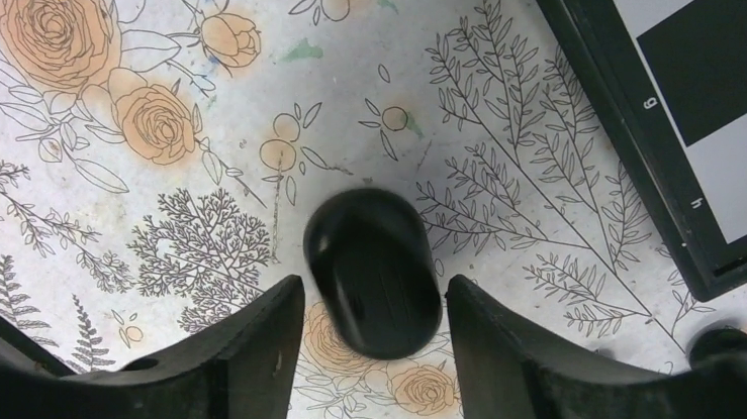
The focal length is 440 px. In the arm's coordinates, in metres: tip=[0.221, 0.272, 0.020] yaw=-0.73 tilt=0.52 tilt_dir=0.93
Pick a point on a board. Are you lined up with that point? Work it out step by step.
Board: pixel (683, 48)
Going straight down, the gripper lands at: (374, 283)
Error right in the picture ≈ 0.083 m
Error up in the picture ≈ 0.073 m
Picture right, in the arm's axes = (cos(yaw), sin(yaw)) = (cos(-0.73), sin(-0.73)) = (0.745, -0.667)
Picture up, in the arm's axes = (-sin(yaw), cos(yaw)) = (0.667, 0.745)
Move = error right × picture right + error up × picture up = 0.083 × (0.745, -0.667) + 0.073 × (0.667, 0.745) = (0.111, -0.001) m
Target = tip + move = (0.221, 0.272) + (0.111, -0.001) = (0.332, 0.271) m
Length of the move = √(0.111² + (-0.001)²) = 0.111 m
Lined up (within 0.02 m)? 0.111 ≥ 0.02, so no
